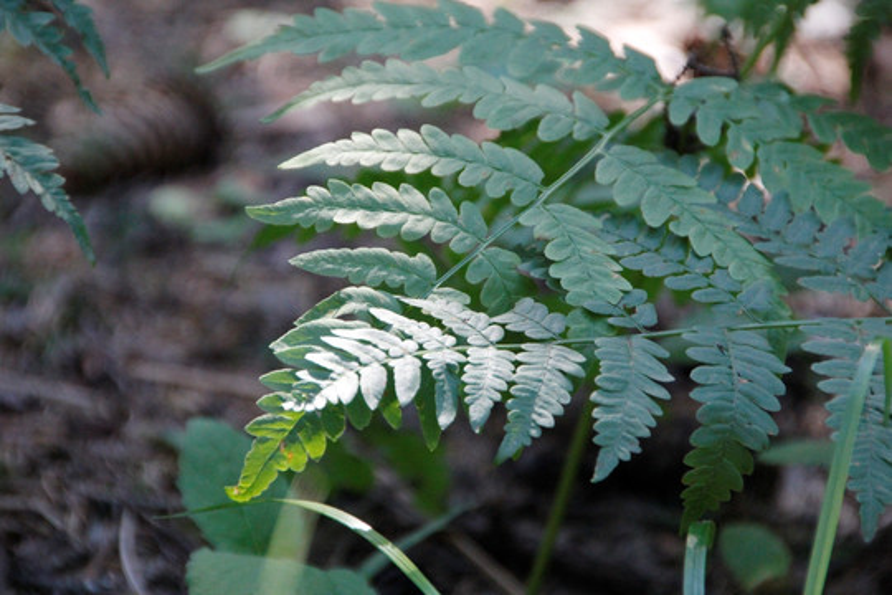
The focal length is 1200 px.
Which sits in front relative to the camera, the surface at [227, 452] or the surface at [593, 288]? the surface at [593, 288]
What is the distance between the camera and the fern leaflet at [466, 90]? 278 mm
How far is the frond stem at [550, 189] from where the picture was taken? 261 mm
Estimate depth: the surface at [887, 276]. 261 mm
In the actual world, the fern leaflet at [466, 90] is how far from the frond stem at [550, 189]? 35 mm
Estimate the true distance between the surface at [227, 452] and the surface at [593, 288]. 101 mm
